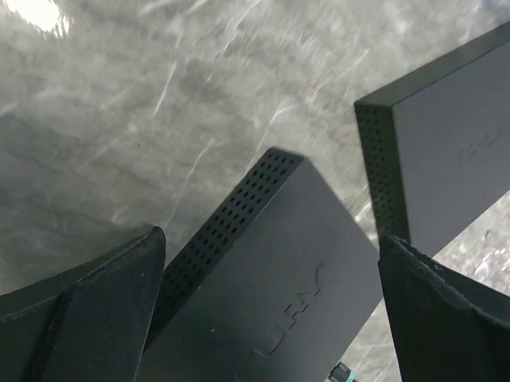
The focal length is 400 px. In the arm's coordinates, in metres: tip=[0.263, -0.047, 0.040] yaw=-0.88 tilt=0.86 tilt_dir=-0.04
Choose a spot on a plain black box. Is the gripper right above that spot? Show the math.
Plain black box: pixel (456, 131)
Where the gripper would land: (260, 235)
Error right in the picture ≈ 0.121 m
Error up in the picture ≈ 0.032 m
Picture right, in the arm's axes = (cos(yaw), sin(yaw)) = (cos(-0.88), sin(-0.88)) = (0.637, -0.771)
Picture up, in the arm's axes = (-sin(yaw), cos(yaw)) = (0.771, 0.637)
Move = error right × picture right + error up × picture up = 0.121 × (0.637, -0.771) + 0.032 × (0.771, 0.637) = (0.102, -0.073) m
Goal = tip + move = (0.263, -0.047) + (0.102, -0.073) = (0.365, -0.120) m
Length of the move = √(0.102² + (-0.073)²) = 0.125 m
Lined up (within 0.02 m)? 0.125 ≥ 0.02, so no
